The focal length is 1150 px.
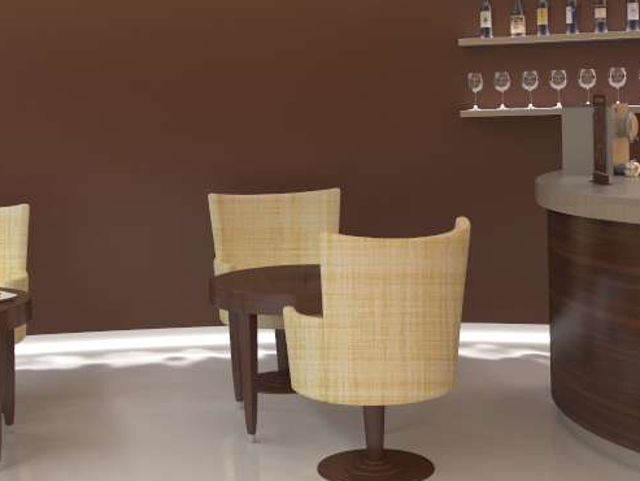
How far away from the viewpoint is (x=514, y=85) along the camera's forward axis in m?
6.96

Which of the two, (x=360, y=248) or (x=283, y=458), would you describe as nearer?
(x=360, y=248)

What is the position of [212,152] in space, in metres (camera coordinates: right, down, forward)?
(-0.67, -0.55, 7.15)

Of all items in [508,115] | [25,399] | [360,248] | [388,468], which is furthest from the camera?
[508,115]

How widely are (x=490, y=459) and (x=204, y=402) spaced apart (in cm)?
163

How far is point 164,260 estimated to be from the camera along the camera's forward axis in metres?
7.21

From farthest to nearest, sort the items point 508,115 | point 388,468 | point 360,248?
point 508,115 > point 388,468 > point 360,248

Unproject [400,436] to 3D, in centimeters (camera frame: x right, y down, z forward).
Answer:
(36, 87, 524)

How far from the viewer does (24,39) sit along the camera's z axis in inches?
273

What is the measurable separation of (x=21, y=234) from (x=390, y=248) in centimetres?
242

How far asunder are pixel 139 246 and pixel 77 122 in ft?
2.82

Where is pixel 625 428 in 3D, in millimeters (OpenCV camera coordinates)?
(1211, 741, 4717)

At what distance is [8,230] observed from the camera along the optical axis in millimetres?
5987

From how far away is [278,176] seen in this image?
718 centimetres

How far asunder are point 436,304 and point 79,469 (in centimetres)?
167

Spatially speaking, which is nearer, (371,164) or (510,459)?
(510,459)

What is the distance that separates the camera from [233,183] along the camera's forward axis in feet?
23.6

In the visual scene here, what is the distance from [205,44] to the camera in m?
7.06

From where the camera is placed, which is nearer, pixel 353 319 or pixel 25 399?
pixel 353 319

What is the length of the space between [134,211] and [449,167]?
1.97 metres

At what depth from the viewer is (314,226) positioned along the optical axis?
6.42 meters

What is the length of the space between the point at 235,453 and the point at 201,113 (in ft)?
8.87

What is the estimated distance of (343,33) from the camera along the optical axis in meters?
7.06
